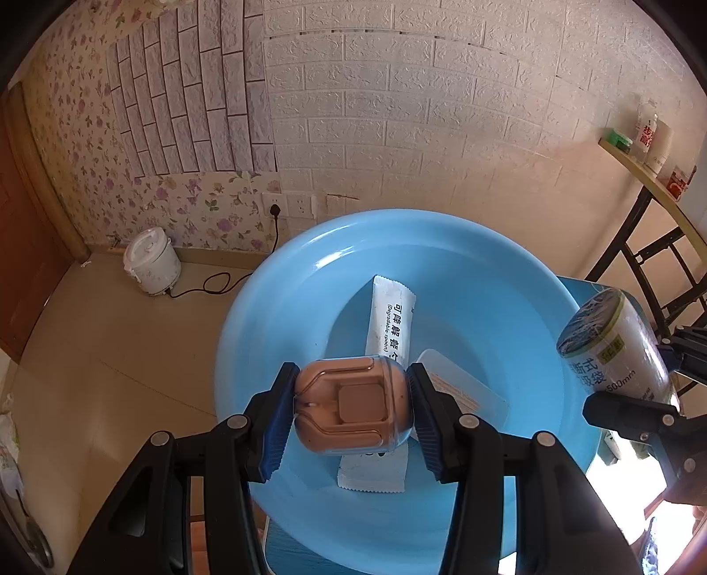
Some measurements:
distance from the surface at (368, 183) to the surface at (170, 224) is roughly 86.6 cm
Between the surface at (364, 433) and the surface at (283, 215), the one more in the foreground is the surface at (364, 433).
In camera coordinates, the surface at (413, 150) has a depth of 60.9 cm.
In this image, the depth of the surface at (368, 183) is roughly 71.2 cm.
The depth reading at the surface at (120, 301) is 97.1 cm.
